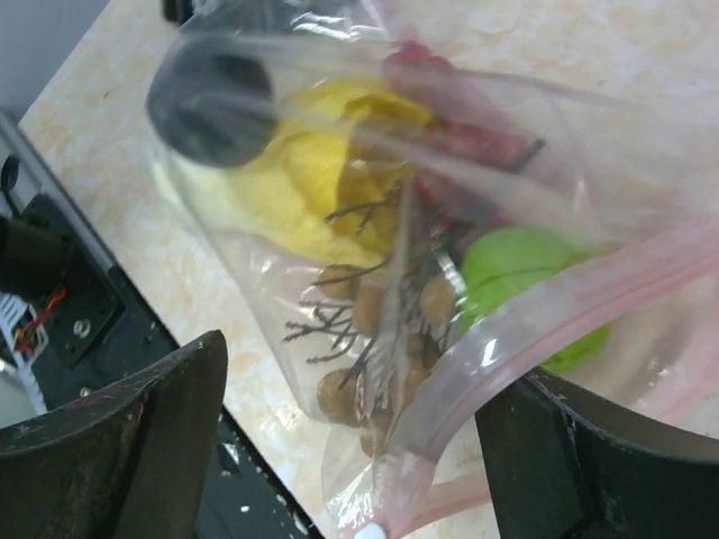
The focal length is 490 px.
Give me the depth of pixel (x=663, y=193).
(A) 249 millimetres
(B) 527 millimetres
(A) 249 millimetres
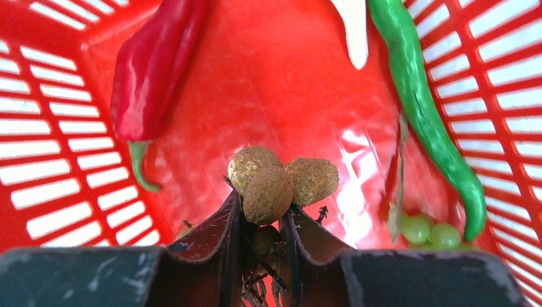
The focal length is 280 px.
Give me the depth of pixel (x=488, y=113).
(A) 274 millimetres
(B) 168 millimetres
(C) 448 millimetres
(B) 168 millimetres
